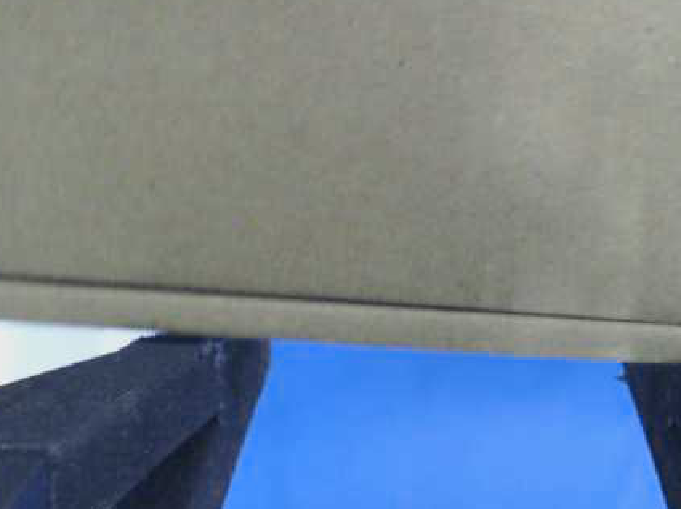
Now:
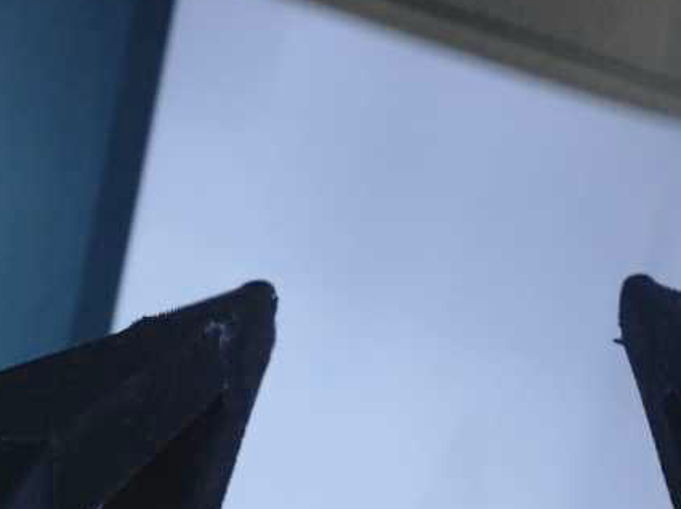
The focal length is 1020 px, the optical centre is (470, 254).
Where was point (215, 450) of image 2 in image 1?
on the gripper
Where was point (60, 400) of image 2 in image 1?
on the gripper
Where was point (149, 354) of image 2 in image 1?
on the gripper
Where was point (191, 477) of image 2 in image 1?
on the gripper
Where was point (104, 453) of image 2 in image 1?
on the gripper
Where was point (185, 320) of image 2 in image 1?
on the gripper
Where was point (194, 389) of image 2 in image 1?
on the gripper
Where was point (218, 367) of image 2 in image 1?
on the gripper
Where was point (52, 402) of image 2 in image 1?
on the gripper
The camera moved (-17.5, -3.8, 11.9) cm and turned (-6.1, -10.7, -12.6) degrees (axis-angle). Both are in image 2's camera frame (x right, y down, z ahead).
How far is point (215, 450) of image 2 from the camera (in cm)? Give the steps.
In image 1: it moves with the camera, so can't triangulate
Estimated depth ≈ 14.2 cm
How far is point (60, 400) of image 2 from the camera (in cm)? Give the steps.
In image 1: it moves with the camera, so can't triangulate
Estimated depth ≈ 10.9 cm
